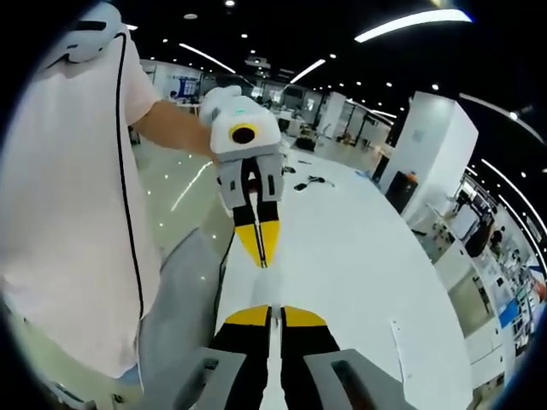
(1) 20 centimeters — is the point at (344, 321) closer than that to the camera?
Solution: No.
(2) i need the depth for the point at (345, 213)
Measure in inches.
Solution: 38.1
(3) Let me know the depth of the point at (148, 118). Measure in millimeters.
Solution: 265
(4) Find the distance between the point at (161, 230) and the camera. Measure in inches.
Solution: 65.8
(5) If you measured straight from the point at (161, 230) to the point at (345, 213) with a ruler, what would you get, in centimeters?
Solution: 175.9
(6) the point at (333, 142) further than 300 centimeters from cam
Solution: Yes.
